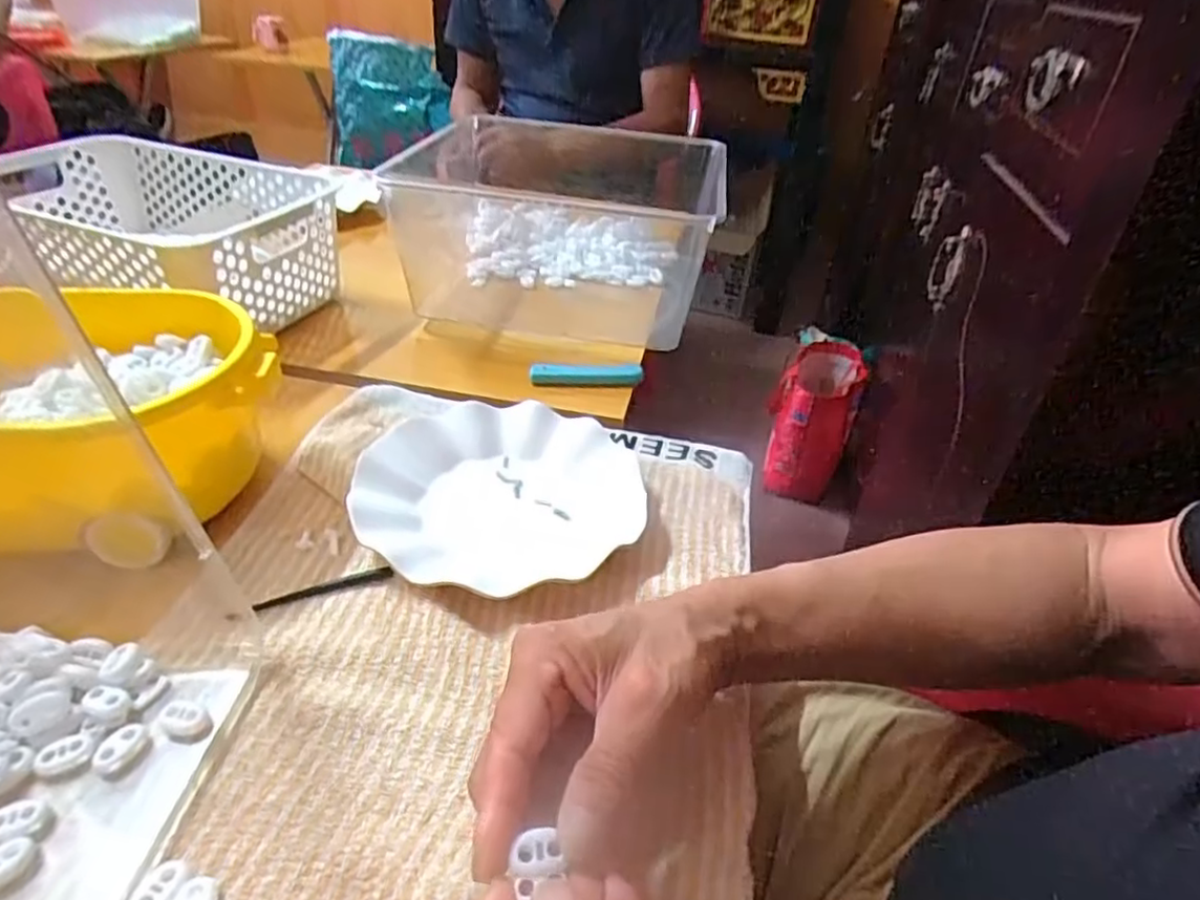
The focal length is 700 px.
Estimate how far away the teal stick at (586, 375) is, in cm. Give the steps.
Endpoints: (529, 375), (643, 375)
Physical size ≈ 10.1 cm
Size in the image = 643 - 529 = 114 px
Distance = focal length * physical size / size in the image = 700 * 10.1 / 114 = 62.0 cm
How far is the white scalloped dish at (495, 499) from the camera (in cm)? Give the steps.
Endpoints: (346, 504), (647, 497)
Physical size ≈ 20.0 cm
Size in the image = sqrt((647 - 346)^2 + (504 - 497)^2) = 301 px
Distance = focal length * physical size / size in the image = 700 * 20.0 / 301 = 46.5 cm
